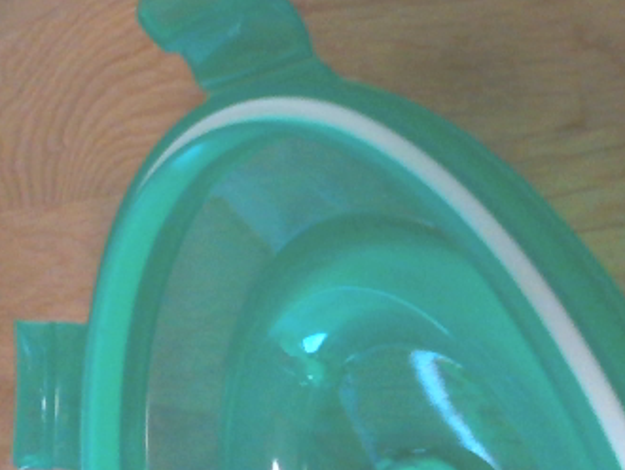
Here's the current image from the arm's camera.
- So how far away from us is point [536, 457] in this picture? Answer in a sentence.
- The scene depth at point [536, 457] is 17.8 cm.
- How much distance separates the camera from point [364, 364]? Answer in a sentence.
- Point [364, 364] appears at a camera distance of 20.6 cm.
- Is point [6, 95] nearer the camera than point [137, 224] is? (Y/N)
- N
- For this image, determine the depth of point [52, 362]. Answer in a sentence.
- The z-distance from the camera to point [52, 362] is 24.4 cm.
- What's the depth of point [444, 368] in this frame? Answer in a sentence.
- From the lens, point [444, 368] is about 19.0 cm away.
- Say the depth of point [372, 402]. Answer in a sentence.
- Seen from the camera, point [372, 402] lies at a depth of 20.7 cm.
